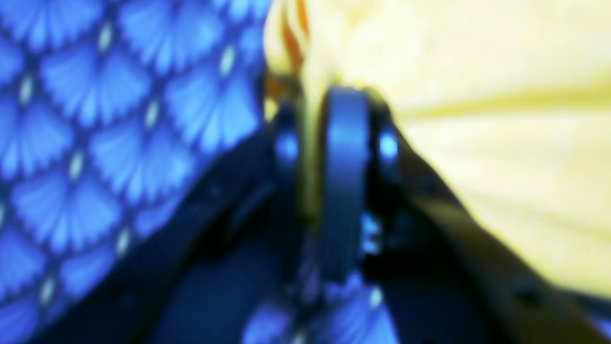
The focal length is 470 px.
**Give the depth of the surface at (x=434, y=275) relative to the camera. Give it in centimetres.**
roughly 7.9 cm

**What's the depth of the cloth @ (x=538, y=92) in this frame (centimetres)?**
roughly 12.3 cm

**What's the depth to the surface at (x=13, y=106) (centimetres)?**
roughly 14.0 cm

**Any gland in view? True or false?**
false

